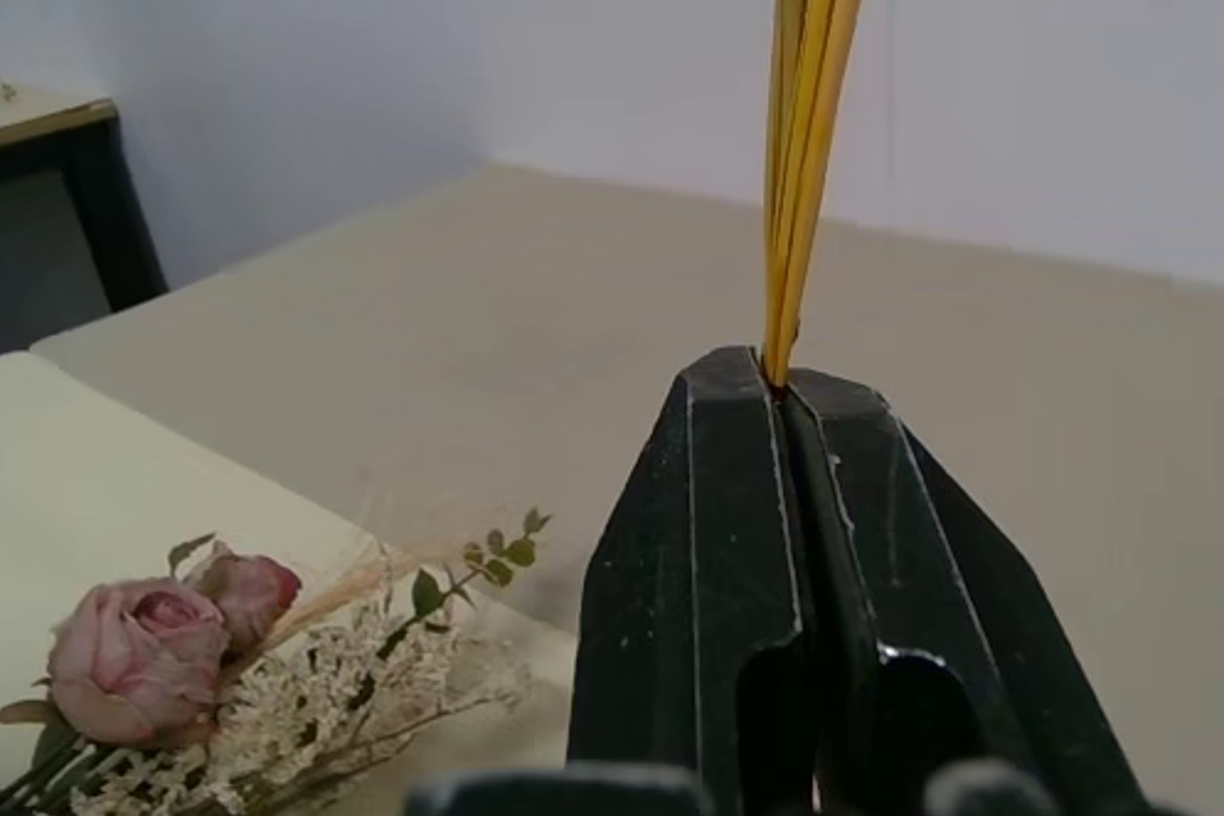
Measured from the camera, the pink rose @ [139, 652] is 25.0 centimeters away.
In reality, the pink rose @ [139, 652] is 4.2 centimeters wide.
